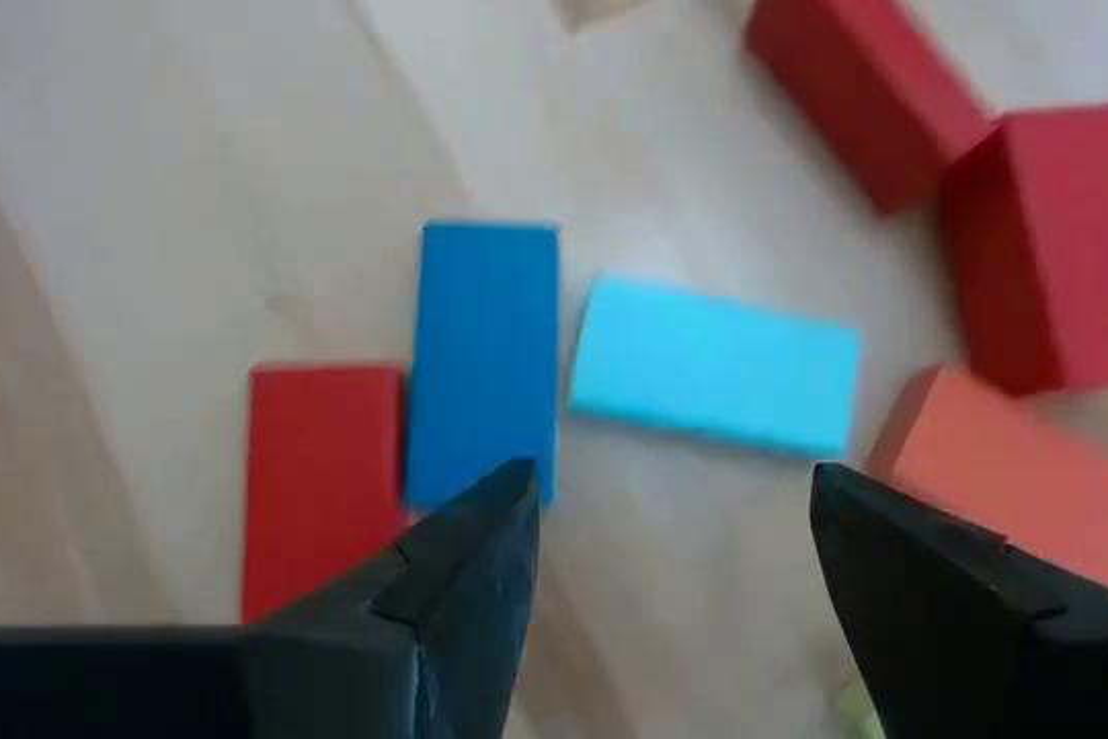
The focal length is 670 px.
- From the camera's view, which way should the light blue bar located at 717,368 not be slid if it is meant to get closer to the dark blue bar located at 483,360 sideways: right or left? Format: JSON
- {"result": "right"}
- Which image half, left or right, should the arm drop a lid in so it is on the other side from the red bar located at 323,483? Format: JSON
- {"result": "right"}
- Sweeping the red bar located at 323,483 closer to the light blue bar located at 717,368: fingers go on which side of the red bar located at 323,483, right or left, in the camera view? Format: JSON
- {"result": "left"}
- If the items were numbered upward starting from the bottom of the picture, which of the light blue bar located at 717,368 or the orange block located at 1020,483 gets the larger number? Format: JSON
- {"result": "the light blue bar"}
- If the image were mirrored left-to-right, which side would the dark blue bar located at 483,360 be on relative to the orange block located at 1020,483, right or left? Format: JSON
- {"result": "right"}
